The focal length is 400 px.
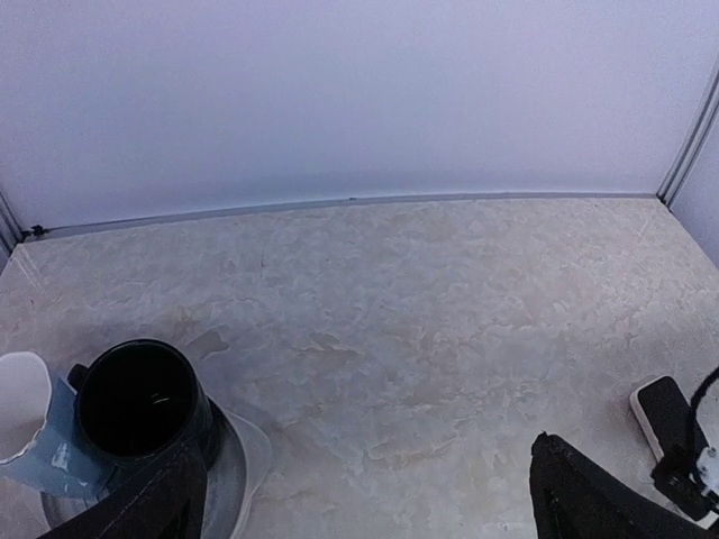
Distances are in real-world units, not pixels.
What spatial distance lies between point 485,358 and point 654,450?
0.205 meters

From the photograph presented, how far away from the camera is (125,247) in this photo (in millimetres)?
440

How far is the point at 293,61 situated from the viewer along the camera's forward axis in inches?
15.79

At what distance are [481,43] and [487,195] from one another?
23.2cm

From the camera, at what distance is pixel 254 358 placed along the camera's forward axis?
34.9cm

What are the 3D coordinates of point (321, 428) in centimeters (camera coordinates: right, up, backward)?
(-3.2, -13.0, -30.7)

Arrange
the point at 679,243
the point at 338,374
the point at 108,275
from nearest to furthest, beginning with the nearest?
the point at 338,374 < the point at 108,275 < the point at 679,243

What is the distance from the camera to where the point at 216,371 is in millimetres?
336

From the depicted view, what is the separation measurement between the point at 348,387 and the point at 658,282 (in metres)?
0.456

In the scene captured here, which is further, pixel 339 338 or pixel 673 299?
pixel 673 299

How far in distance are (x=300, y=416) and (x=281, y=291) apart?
14.1 centimetres

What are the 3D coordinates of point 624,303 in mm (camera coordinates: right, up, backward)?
(331, -42, -422)

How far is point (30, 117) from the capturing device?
35.6 centimetres

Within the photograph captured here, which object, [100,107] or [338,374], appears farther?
[100,107]

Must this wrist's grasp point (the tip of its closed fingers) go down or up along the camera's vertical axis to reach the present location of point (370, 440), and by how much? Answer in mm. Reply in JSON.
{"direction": "down", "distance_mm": 88}

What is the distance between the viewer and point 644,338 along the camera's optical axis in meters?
0.385

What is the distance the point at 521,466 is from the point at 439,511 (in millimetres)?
81

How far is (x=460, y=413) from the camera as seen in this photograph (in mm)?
323

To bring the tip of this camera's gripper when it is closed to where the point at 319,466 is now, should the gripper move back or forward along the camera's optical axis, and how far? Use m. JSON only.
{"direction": "forward", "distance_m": 0.190}

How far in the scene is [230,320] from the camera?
0.377m

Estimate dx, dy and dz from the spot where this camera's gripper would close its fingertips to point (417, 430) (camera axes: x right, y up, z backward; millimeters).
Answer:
(46, -83, -216)

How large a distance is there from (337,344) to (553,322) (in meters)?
0.234

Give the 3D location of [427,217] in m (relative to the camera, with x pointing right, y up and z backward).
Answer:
(0.087, 0.068, -0.507)

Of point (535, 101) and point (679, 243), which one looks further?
point (679, 243)

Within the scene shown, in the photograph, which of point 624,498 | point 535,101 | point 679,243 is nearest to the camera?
point 624,498

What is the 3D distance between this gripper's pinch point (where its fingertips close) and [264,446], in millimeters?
206

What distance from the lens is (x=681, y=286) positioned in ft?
1.480
